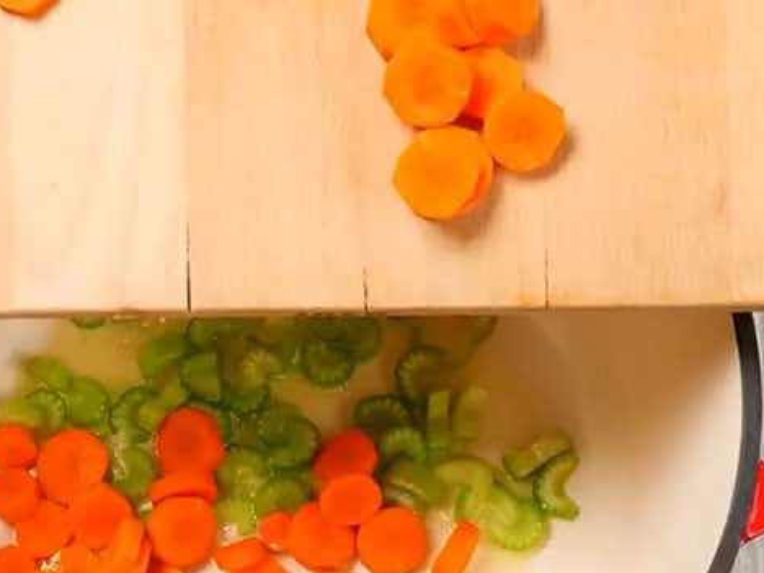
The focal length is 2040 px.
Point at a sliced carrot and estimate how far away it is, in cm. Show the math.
Pixel: (439, 170)
Endpoints: (412, 209), (469, 129)
Apparent size = sqrt((469 - 412)**2 + (209 - 129)**2) = 98 px
Real size ~ 2.5 cm
Distance = focal length * real size / apparent size = 2040 * 2.5 / 98 = 52.0 cm
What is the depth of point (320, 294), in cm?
53.4
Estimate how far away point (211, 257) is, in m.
0.534
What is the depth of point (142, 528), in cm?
70.3
